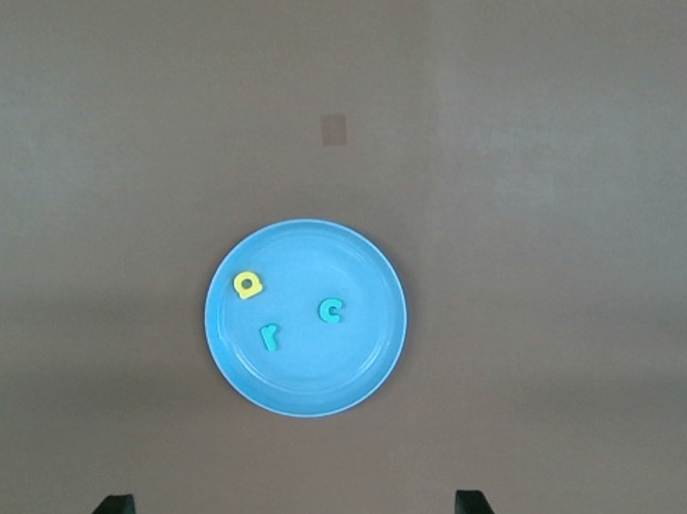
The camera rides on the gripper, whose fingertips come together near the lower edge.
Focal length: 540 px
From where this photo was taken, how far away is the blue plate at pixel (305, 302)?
21.4 inches.

